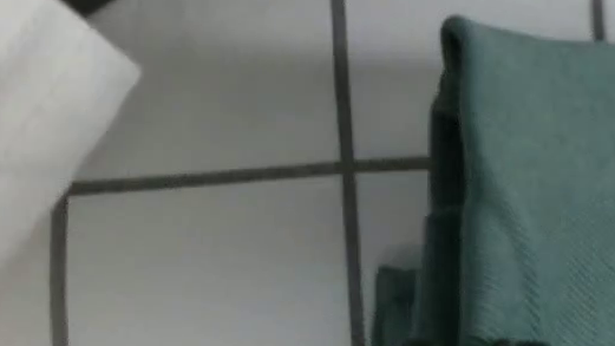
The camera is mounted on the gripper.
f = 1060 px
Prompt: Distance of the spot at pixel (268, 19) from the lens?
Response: 185 mm

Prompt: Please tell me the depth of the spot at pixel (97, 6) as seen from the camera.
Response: 178 mm

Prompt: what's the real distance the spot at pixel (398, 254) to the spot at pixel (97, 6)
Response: 63 mm

